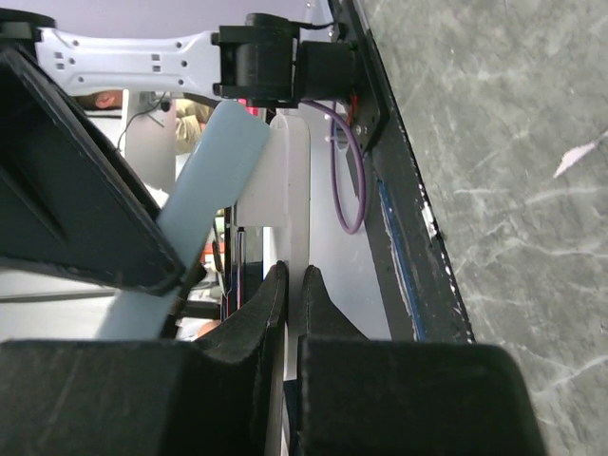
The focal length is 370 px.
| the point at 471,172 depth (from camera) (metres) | 0.242 |
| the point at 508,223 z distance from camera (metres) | 0.212 |
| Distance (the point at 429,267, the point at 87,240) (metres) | 0.245 |
